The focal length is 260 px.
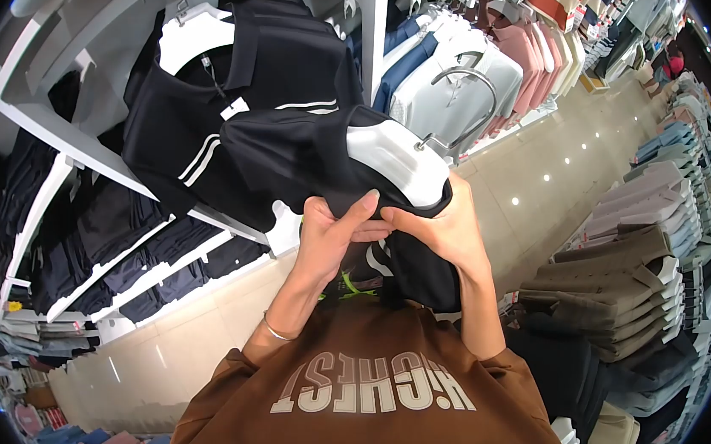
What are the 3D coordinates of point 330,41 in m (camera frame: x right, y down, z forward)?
(-0.037, -0.284, 0.339)

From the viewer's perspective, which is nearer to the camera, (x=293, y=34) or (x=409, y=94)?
(x=293, y=34)

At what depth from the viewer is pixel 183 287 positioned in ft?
3.959

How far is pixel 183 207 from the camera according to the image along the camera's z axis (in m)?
0.525

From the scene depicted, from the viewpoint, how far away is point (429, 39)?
1.658 feet

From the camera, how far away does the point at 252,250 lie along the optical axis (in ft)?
4.196

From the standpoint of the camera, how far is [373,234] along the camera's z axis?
286mm

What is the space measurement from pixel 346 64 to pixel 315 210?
0.922 ft

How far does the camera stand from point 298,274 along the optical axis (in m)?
0.268

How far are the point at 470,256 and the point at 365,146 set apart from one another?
155 millimetres

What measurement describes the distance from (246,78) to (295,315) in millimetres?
365

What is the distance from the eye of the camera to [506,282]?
139.4 centimetres

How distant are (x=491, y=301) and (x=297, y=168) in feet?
0.927

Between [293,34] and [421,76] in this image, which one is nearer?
[293,34]

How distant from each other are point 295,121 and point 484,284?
10.85 inches

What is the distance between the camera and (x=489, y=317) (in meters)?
0.279

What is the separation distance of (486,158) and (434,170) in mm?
1609

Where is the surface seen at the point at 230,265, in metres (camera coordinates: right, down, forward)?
(-0.677, 0.237, 1.288)

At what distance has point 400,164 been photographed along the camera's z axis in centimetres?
24.3

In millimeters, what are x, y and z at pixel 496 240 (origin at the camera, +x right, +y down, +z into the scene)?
(900, 120, 1484)
